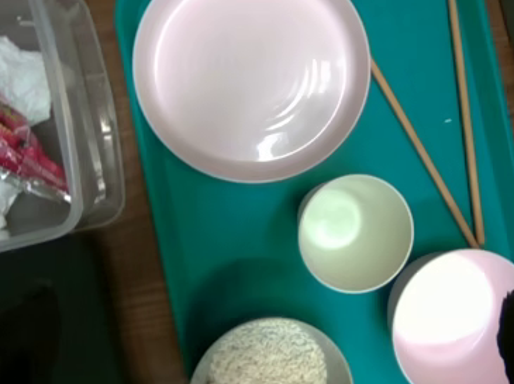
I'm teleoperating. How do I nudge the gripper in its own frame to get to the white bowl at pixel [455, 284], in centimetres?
Using the gripper's own axes, the move from the fingertips to the white bowl at pixel [455, 284] is 14.5 centimeters to the right, 20.2 centimeters down and 22.1 centimeters forward.
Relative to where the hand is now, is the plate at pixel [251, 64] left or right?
From what I can see, left.
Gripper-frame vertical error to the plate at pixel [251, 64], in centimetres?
The TCP, moving up or down in the gripper frame to center on the plate at pixel [251, 64], needs to go 3.3 centimeters down.
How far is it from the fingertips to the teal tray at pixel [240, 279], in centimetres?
approx 28.9 centimeters
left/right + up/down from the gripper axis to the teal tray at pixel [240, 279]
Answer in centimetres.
Aligning the claw with the teal tray at pixel [240, 279] in the gripper frame takes 3.5 centimeters to the left and 19.0 centimeters down.
